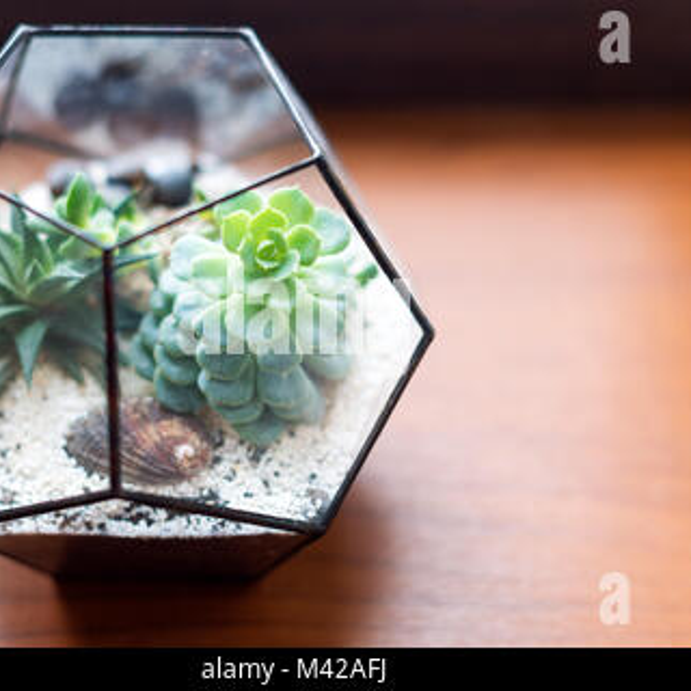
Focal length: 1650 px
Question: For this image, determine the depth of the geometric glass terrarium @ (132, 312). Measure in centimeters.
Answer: 47 centimeters

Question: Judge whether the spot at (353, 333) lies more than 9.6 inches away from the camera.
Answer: yes

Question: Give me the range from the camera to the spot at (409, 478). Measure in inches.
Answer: 21 inches

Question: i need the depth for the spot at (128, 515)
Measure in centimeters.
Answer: 45 centimeters

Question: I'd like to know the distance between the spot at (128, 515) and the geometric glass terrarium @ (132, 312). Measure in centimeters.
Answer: 6 centimeters

